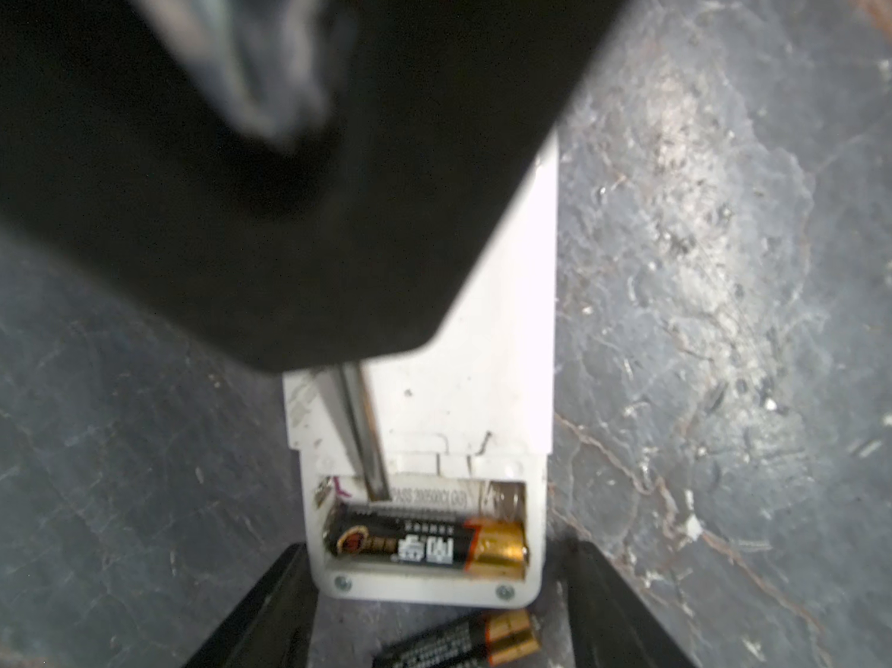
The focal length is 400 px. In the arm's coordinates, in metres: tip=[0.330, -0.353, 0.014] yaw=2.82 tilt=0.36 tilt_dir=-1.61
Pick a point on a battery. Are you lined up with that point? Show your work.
Battery: at (475, 545)
Where the gripper would land: (437, 567)
Offset right in the picture ≈ 0.009 m
Offset up in the picture ≈ 0.010 m
Picture right, in the arm's axes = (cos(yaw), sin(yaw)) = (cos(2.82), sin(2.82)) = (-0.949, 0.316)
Picture up, in the arm's axes = (-sin(yaw), cos(yaw)) = (-0.316, -0.949)
Move = offset right × picture right + offset up × picture up = 0.009 × (-0.949, 0.316) + 0.010 × (-0.316, -0.949) = (-0.012, -0.007) m
Goal = tip + move = (0.330, -0.353) + (-0.012, -0.007) = (0.318, -0.360) m
Distance to move = √((-0.012)² + (-0.007)²) = 0.014 m
Lined up (within 0.02 m)? 0.014 < 0.02, so yes
